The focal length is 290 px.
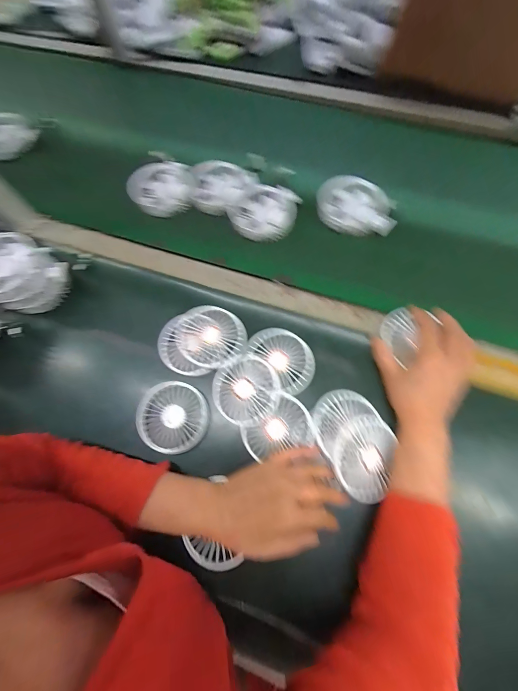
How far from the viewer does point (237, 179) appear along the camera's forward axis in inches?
19.12

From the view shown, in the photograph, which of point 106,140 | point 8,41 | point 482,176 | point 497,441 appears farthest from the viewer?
point 8,41

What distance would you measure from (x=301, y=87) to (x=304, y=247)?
382 millimetres

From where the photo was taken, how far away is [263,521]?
295 mm

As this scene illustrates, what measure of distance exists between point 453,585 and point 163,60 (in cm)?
101.1

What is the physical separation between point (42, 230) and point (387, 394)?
1.957ft

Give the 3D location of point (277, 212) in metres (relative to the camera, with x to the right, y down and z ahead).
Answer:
(0.031, -0.216, 0.464)

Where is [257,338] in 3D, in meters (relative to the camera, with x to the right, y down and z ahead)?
(-0.002, -0.010, 0.403)

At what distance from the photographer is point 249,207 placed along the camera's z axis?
47.5cm

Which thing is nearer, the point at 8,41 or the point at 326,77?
the point at 326,77

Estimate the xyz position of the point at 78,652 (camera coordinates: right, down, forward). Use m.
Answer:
(-0.109, 0.185, 0.172)

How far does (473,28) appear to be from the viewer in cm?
51.3

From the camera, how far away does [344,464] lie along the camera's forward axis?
326 millimetres

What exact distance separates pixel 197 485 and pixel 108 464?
0.104 metres

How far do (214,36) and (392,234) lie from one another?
24.07 inches

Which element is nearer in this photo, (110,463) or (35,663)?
(35,663)

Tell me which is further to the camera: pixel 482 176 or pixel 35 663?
pixel 482 176

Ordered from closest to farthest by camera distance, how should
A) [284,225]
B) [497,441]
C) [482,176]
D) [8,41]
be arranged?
[497,441], [284,225], [482,176], [8,41]

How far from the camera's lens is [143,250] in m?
0.471

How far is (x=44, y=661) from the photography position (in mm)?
157

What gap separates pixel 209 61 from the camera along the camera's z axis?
621 millimetres

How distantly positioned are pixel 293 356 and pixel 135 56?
2.518 feet

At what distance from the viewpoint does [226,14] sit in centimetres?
61.6
